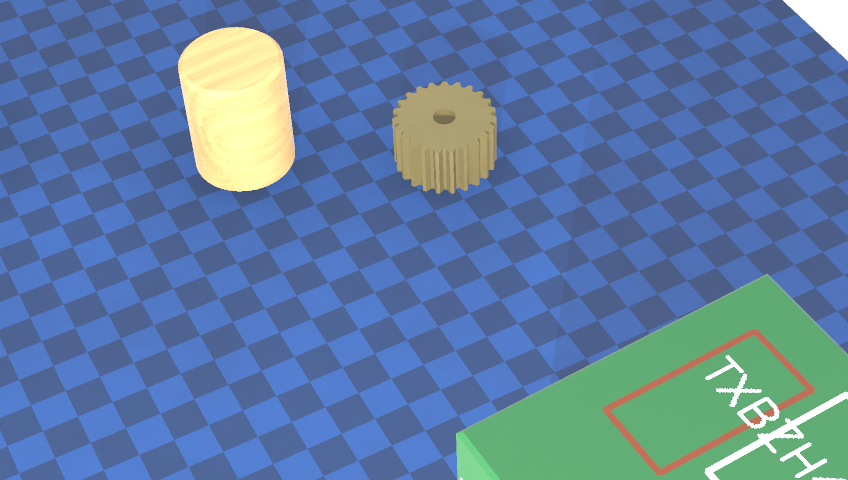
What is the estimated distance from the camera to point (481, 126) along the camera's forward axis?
57.8 cm

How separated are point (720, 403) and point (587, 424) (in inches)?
0.83

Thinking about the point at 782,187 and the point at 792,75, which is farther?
the point at 792,75

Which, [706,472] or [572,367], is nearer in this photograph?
[706,472]

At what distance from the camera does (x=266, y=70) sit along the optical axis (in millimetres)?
560

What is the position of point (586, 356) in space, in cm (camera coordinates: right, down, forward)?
(5.2, 3.7, 53.4)

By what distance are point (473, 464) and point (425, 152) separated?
1.052 ft

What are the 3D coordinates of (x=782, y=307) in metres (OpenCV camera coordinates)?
(0.058, 0.011, 0.272)

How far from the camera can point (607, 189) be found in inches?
22.95

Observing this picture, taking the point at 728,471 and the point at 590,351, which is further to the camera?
the point at 590,351

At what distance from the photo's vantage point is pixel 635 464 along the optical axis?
25.3 cm

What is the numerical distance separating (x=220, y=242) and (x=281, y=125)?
45 millimetres

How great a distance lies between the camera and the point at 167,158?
60.1 cm

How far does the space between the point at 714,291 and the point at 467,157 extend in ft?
0.31

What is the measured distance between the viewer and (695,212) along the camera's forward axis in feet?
1.88

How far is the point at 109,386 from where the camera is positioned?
0.53 metres

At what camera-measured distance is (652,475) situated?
25.1 centimetres
